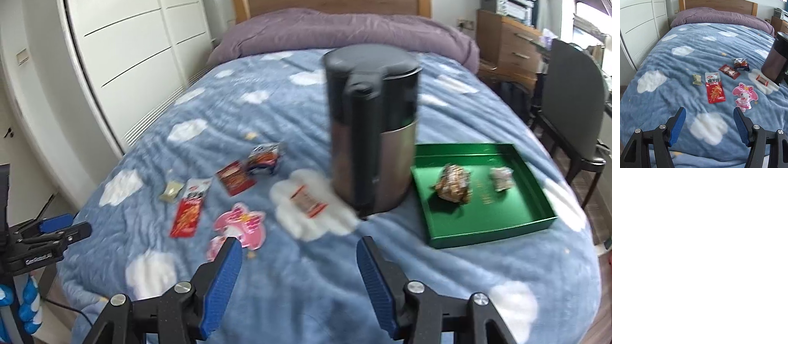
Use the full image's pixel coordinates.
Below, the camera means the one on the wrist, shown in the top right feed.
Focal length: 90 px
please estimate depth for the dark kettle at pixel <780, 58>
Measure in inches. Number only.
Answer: 11
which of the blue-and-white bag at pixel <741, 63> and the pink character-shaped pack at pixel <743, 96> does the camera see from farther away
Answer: blue-and-white bag
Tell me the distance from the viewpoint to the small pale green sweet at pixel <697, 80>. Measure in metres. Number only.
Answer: 0.35
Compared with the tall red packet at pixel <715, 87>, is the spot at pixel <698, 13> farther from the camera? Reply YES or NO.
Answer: YES.
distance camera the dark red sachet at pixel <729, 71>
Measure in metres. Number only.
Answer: 0.39
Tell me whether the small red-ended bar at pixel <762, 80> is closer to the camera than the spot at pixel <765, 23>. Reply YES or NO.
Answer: YES.
